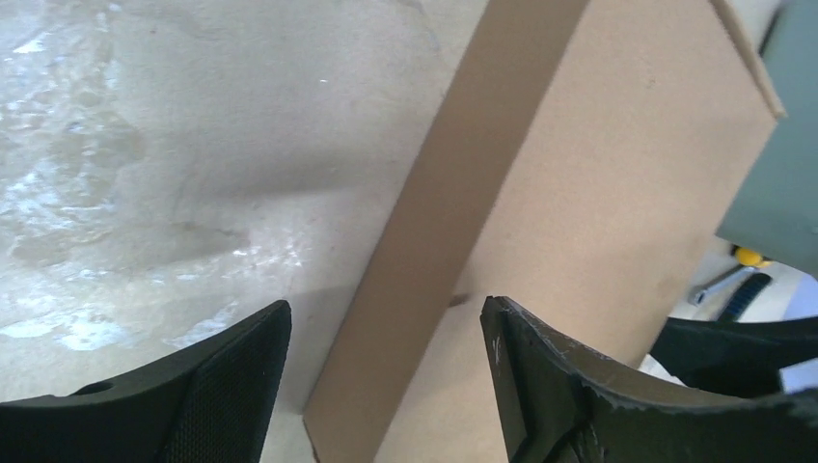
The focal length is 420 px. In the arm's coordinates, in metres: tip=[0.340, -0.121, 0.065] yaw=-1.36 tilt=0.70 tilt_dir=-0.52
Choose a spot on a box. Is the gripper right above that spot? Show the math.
Box: at (609, 113)
Going straight down, the gripper lands at: (338, 252)
Gap right in the image ≈ 0.090 m
Gap up in the image ≈ 0.064 m
Image right, in the arm's axes = (cos(yaw), sin(yaw)) = (cos(-1.36), sin(-1.36)) = (0.209, -0.978)
Image up, in the arm's axes = (-sin(yaw), cos(yaw)) = (0.978, 0.209)
Move = gap right · image right + gap up · image up = 0.090 · (0.209, -0.978) + 0.064 · (0.978, 0.209) = (0.081, -0.075) m
Target = tip + move = (0.340, -0.121) + (0.081, -0.075) = (0.421, -0.196) m
Length of the move = √(0.081² + (-0.075)²) = 0.110 m
Lined up (within 0.02 m)? 0.110 ≥ 0.02, so no
